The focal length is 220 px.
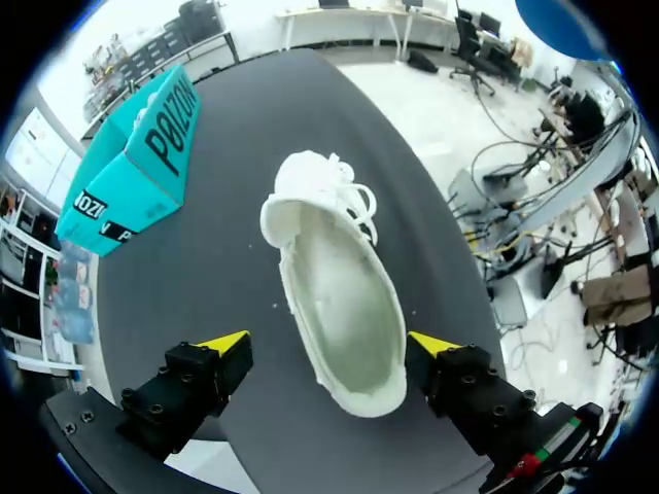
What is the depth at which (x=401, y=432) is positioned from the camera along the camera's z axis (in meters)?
0.187

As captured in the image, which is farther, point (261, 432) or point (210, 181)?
point (210, 181)

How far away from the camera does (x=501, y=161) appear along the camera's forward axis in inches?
49.93

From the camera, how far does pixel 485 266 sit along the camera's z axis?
33.49 inches

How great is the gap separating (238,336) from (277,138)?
0.346 meters

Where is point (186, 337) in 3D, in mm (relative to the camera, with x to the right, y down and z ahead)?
(-196, 116, 235)

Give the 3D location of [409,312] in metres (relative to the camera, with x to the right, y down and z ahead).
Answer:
(0.093, 0.070, 0.237)

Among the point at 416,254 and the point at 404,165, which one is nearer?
the point at 416,254

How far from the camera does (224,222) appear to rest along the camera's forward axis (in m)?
0.287

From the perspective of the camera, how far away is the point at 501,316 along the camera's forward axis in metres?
0.757

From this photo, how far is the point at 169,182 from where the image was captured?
26.8 centimetres

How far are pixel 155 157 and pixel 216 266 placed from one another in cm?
20.3

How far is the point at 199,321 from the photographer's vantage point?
0.242 m

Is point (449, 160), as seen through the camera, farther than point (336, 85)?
Yes

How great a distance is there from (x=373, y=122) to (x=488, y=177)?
79.1 centimetres

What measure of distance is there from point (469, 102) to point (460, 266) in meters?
2.441

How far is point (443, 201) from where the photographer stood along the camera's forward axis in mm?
283
